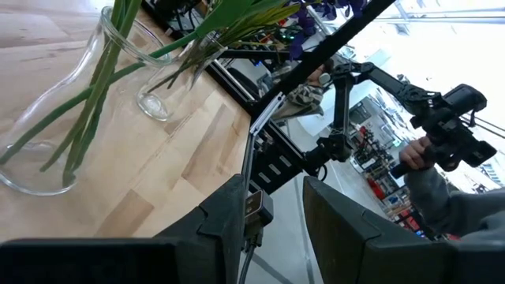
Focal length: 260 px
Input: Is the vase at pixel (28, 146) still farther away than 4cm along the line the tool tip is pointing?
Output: Yes.
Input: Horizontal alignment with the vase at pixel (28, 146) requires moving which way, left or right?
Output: Left.
